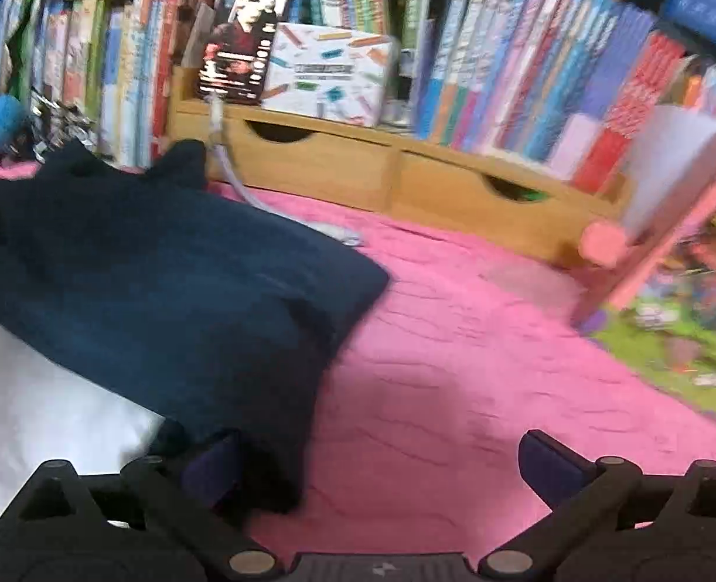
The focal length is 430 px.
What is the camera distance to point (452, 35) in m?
0.379

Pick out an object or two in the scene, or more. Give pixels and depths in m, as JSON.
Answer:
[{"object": "pink bedspread", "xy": [462, 367], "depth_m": 0.262}]

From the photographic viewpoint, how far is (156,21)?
404 mm

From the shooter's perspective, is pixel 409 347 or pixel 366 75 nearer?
pixel 409 347

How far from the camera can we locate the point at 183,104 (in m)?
0.419

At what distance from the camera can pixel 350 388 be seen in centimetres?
22.9

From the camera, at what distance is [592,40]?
0.368 metres

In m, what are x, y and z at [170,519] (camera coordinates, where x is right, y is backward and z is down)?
(-0.033, -0.063, 0.038)

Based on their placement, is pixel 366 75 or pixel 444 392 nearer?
pixel 444 392

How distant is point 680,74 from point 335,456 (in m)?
0.496

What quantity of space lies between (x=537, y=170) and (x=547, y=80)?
103mm

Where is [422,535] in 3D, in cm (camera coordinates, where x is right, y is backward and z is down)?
(2.5, -15.8, 9.8)

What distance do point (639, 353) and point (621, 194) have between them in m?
0.196

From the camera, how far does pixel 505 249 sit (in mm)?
434

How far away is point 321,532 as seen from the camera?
15.1 cm

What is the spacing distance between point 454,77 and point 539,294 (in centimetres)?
22.8

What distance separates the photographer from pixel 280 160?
43.0 centimetres

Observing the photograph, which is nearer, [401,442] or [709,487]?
[709,487]
